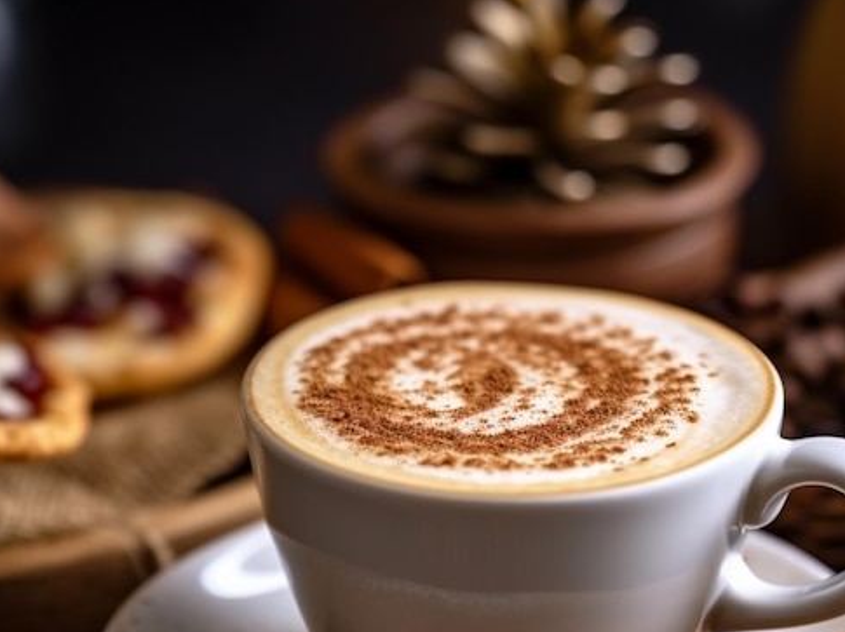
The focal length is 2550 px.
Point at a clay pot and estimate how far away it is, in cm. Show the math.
Location: (542, 228)
Opposite edges: (330, 180), (737, 232)
Apparent size = sqrt((737 - 330)^2 + (232 - 180)^2) = 410 px
Real size ≈ 10.3 cm
Depth = focal length * real size / apparent size = 2550 * 10.3 / 410 = 64.1 cm
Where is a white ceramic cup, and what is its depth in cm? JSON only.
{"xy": [546, 544], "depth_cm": 42.1}
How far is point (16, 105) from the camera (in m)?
0.856
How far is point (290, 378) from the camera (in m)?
0.457
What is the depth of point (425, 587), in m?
0.429
